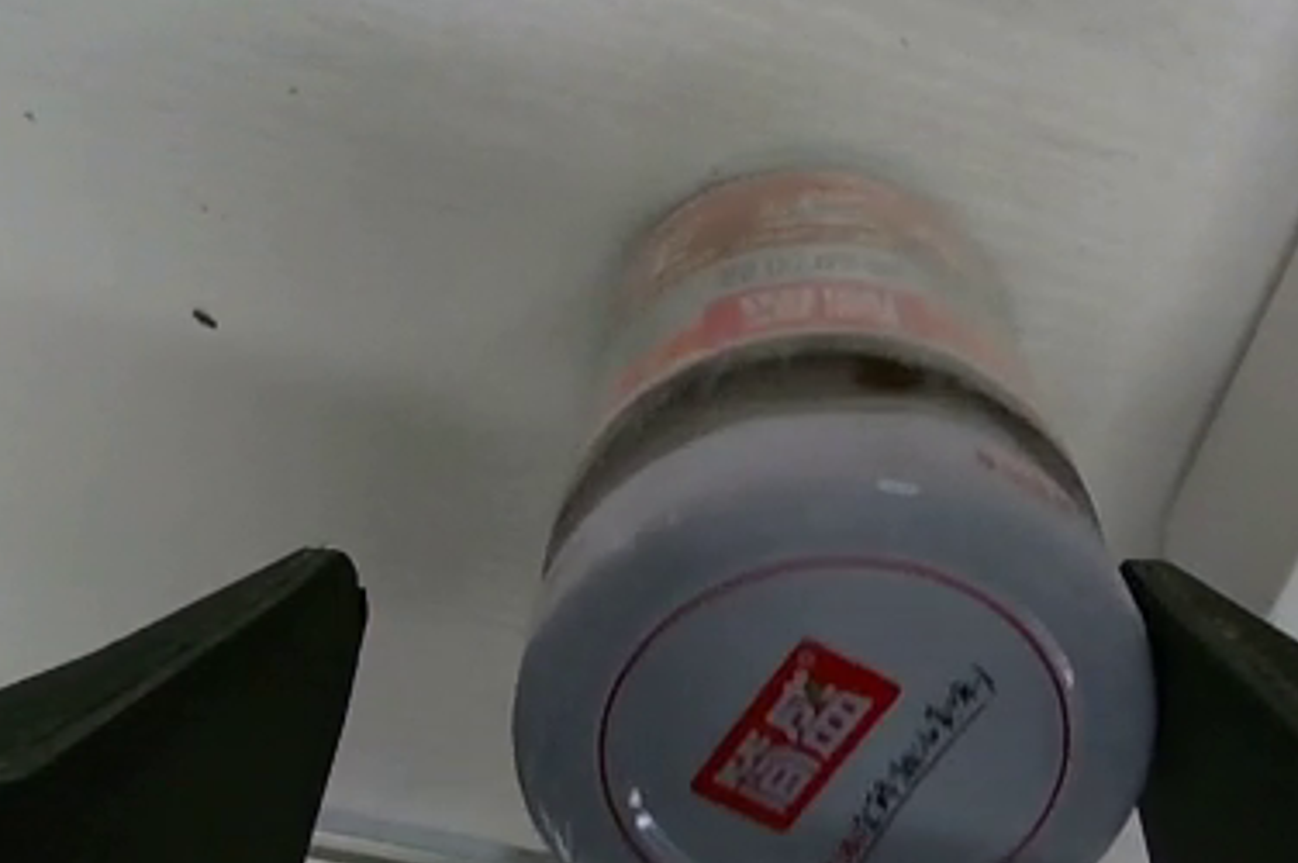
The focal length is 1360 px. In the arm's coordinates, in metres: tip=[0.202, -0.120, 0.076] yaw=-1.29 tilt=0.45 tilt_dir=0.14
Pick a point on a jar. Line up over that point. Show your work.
Jar: pixel (837, 681)
Where the gripper would land: (725, 586)
Offset right in the image ≈ 0.010 m
Offset up in the image ≈ 0.005 m, after correcting for the viewing angle (in raw pixels, the point is below the landing spot)
Image right, in the arm's axes = (cos(yaw), sin(yaw)) = (cos(-1.29), sin(-1.29)) = (0.277, -0.961)
Image up, in the arm's axes = (-sin(yaw), cos(yaw)) = (0.961, 0.277)
Move = offset right · image right + offset up · image up = 0.010 · (0.277, -0.961) + 0.005 · (0.961, 0.277) = (0.008, -0.008) m
Target = tip + move = (0.202, -0.120) + (0.008, -0.008) = (0.210, -0.128) m
Length of the move = √(0.008² + (-0.008)²) = 0.011 m
Already lined up (within 0.02 m)? 0.011 < 0.02, so yes
